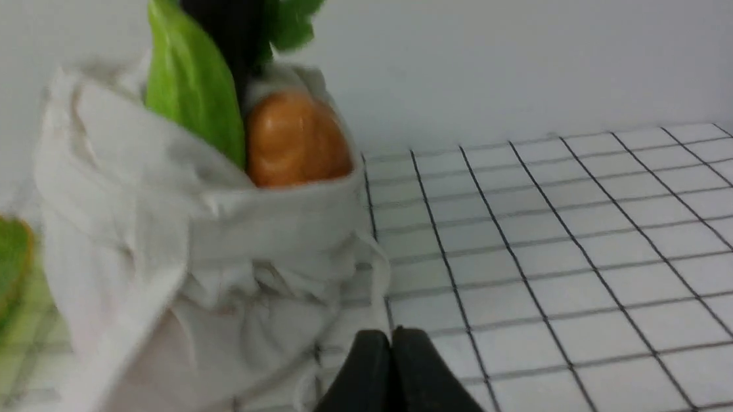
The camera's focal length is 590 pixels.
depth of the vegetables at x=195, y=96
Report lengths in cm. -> I'd estimate 28.4 centimeters.
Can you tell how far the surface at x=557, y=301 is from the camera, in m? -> The camera is 0.378 meters from the surface at x=557, y=301.
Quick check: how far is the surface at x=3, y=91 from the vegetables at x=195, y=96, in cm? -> 38.2 centimeters
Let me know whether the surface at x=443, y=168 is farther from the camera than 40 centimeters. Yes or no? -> yes
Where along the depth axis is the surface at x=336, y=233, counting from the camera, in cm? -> About 32.7 centimeters.
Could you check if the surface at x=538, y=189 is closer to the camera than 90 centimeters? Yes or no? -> yes
